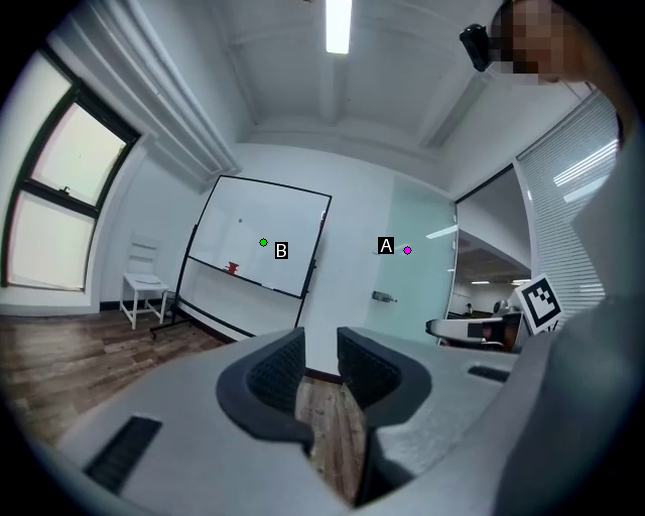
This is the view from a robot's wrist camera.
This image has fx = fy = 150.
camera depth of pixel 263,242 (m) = 1.25
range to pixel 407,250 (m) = 1.52
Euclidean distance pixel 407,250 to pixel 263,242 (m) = 1.45
